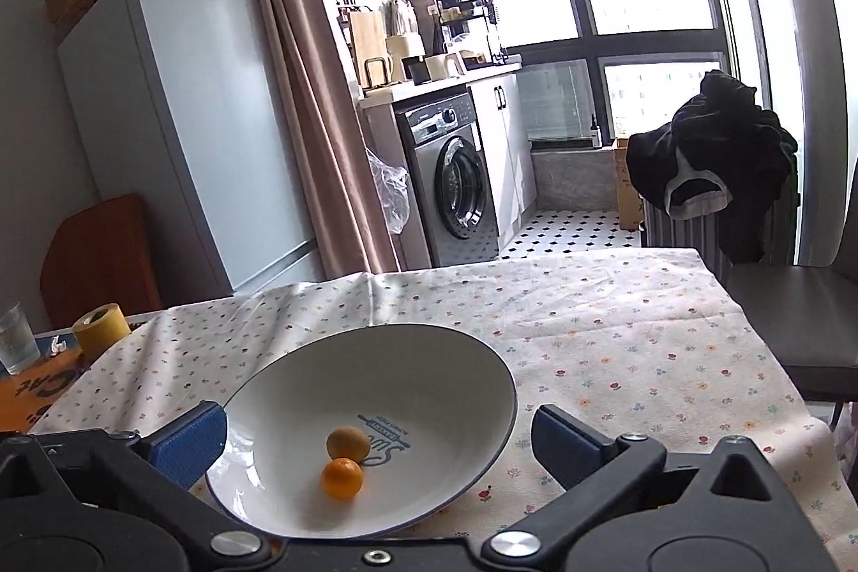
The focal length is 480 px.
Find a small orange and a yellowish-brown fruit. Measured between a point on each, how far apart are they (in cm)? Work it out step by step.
Small orange: pixel (343, 478), depth ~ 26.9 cm
Yellowish-brown fruit: pixel (348, 443), depth ~ 29.3 cm
Difference in the image plane ~ 1.5 cm
Depth difference = 29.3 - 26.9 = 2.4 cm
Straight-line distance = sqrt(difference in the image plane**2 + depth difference**2) = sqrt(1.5**2 + 2.4**2) = 2.8 cm
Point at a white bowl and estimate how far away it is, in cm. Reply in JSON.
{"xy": [428, 363], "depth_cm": 35.8}
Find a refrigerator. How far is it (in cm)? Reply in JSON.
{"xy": [185, 127], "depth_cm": 99.6}
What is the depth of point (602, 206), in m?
2.52
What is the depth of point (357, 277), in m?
0.60
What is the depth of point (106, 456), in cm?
7.6
